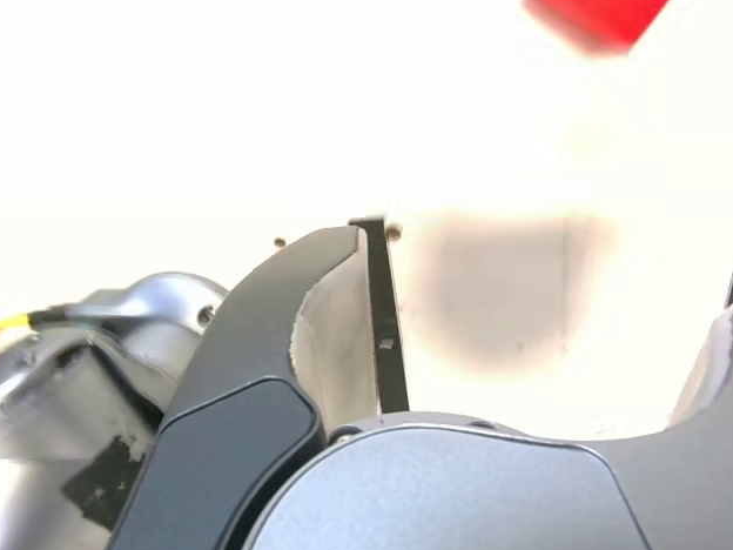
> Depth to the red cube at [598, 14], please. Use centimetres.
15.9
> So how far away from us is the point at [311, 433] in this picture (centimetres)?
6.5
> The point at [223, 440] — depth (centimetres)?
6.5
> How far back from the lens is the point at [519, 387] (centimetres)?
28.2
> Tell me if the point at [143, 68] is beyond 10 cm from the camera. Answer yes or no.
yes
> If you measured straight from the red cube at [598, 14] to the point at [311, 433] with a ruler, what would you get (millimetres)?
172
